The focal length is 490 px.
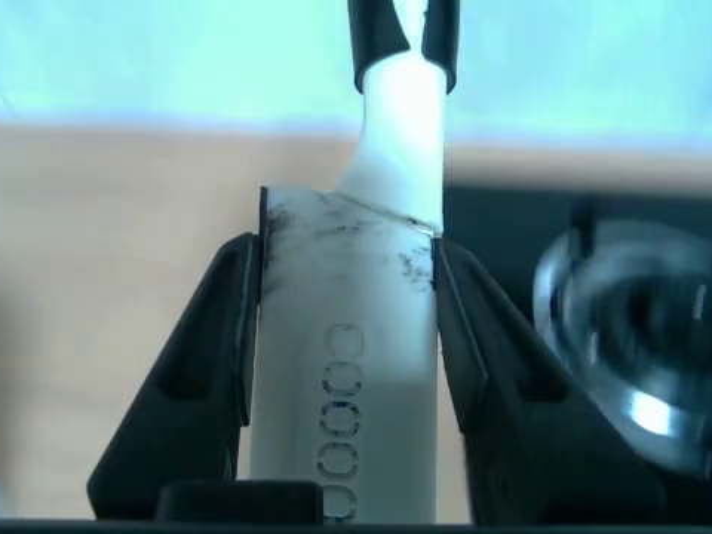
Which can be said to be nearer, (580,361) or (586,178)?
(580,361)

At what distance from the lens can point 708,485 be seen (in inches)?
14.39

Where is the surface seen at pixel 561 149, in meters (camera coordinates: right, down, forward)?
(0.222, -0.129, 0.550)

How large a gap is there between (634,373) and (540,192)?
0.215 metres

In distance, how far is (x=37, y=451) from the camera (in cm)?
35.4

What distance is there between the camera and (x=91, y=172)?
0.527m

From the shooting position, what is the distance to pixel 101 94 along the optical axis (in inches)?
20.16

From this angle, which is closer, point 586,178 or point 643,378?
point 643,378

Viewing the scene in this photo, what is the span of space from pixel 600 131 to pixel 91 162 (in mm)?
560

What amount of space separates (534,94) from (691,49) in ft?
0.429

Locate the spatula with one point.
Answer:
(349, 341)

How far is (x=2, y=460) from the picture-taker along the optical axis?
13.77 inches

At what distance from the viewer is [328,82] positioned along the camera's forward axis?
493 millimetres

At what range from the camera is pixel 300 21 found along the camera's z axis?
447mm

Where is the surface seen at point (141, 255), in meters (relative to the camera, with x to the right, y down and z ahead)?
(-0.219, -0.011, 0.476)

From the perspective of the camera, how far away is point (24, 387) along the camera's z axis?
0.380 meters

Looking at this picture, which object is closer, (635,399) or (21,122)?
(635,399)

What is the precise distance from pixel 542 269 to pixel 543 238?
1.94 inches
